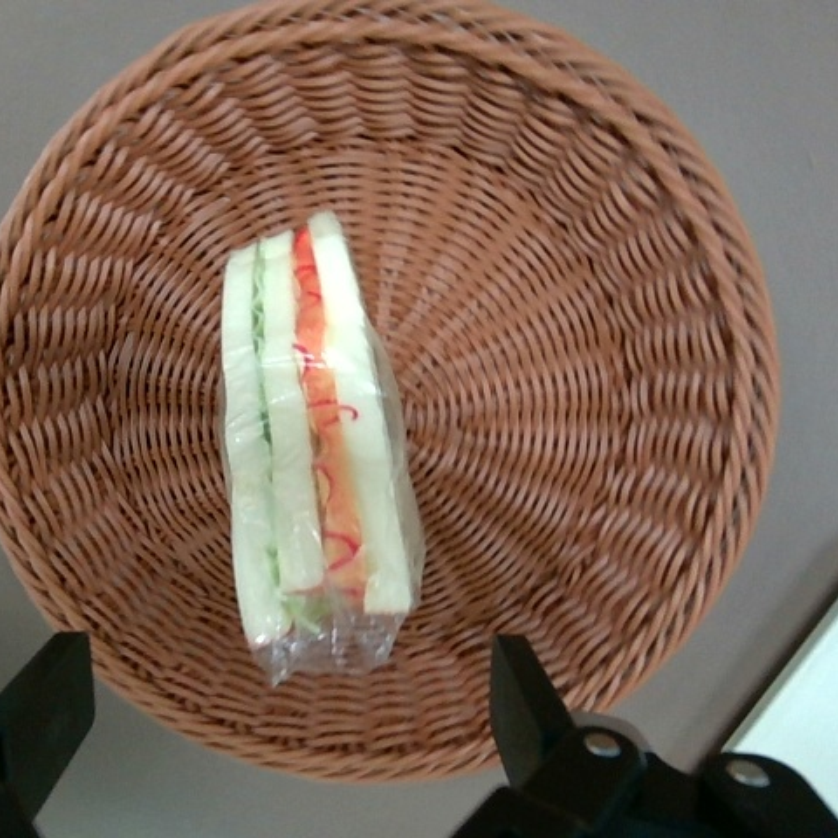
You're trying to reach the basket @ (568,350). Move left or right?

right

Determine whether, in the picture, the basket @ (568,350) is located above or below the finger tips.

above

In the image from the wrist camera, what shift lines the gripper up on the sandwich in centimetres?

right: 0.3, then up: 3.6

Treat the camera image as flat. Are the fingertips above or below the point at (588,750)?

above

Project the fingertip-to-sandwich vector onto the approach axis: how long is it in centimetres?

4.1

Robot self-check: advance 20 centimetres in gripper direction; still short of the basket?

no

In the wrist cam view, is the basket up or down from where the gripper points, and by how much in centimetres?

up: 6.5

